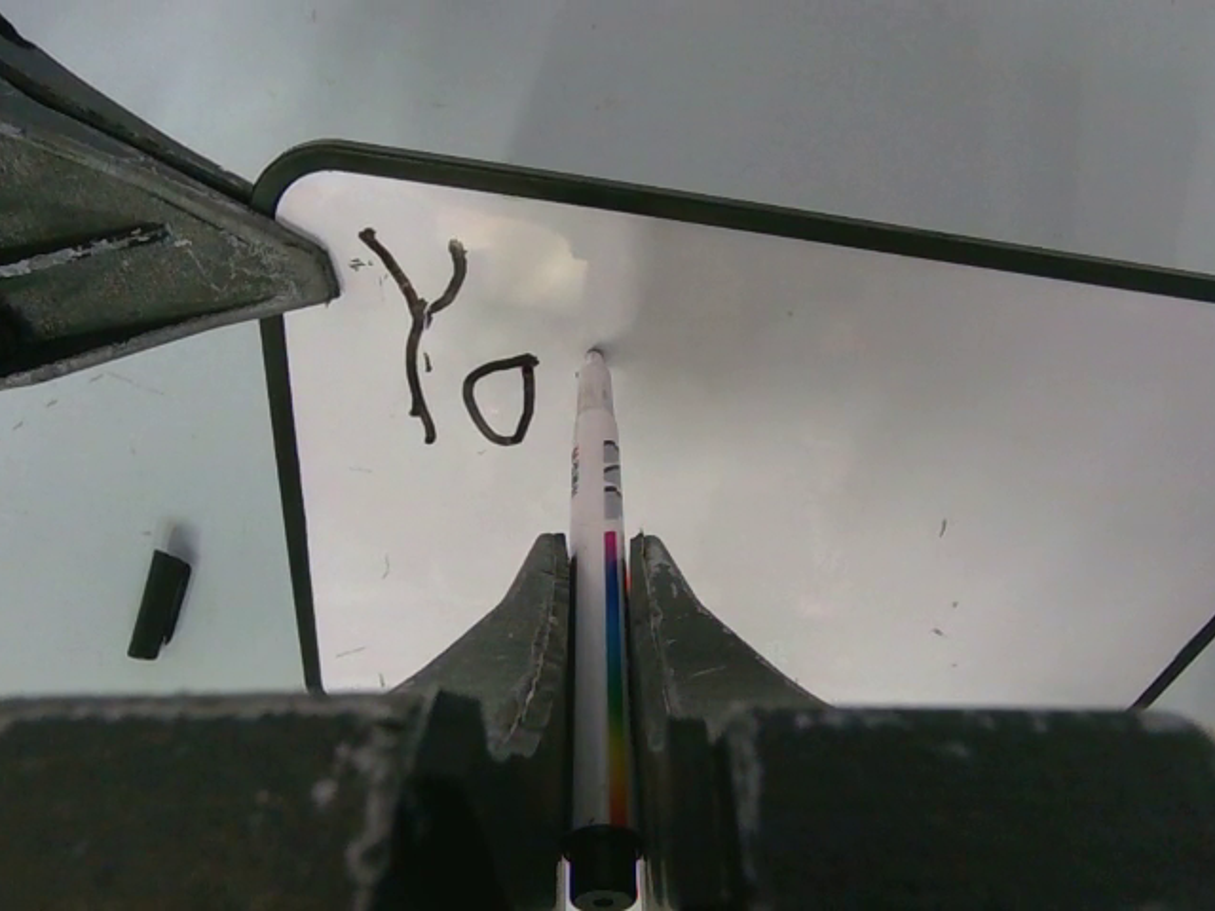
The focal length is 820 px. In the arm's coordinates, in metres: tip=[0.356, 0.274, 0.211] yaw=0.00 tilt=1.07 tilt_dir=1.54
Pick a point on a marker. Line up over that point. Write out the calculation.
Marker: at (595, 475)
Where the gripper would land: (605, 552)
Gap right in the picture ~ -0.001 m
Gap up in the picture ~ 0.015 m
Picture right, in the arm's axes = (cos(yaw), sin(yaw)) = (cos(0.00), sin(0.00)) = (1.000, 0.000)
Picture up, in the arm's axes = (-sin(yaw), cos(yaw)) = (0.000, 1.000)
Move = gap right * picture right + gap up * picture up = -0.001 * (1.000, 0.000) + 0.015 * (0.000, 1.000) = (-0.001, 0.015) m
Target = tip + move = (0.356, 0.274) + (-0.001, 0.015) = (0.355, 0.289) m
Distance to move = sqrt((-0.001)**2 + 0.015**2) = 0.015 m
Lined up before the move (within 0.02 m)? 0.015 < 0.02, so yes
